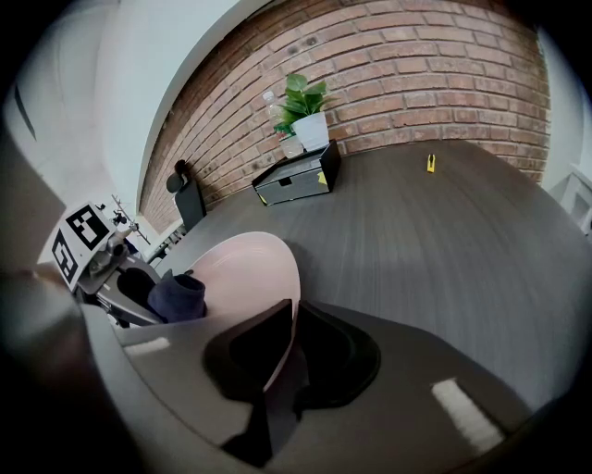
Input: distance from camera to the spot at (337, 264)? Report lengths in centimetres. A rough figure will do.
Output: Depth: 16 centimetres.
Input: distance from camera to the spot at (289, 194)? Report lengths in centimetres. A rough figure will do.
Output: Depth: 34 centimetres.
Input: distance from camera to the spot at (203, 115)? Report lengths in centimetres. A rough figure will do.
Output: Depth: 51 centimetres.
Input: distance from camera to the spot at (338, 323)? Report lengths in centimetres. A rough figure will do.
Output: Depth: 7 centimetres.
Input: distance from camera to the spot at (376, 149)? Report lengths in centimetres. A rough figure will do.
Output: Depth: 42 centimetres.
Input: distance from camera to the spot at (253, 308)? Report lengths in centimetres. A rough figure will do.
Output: Depth: 15 centimetres.
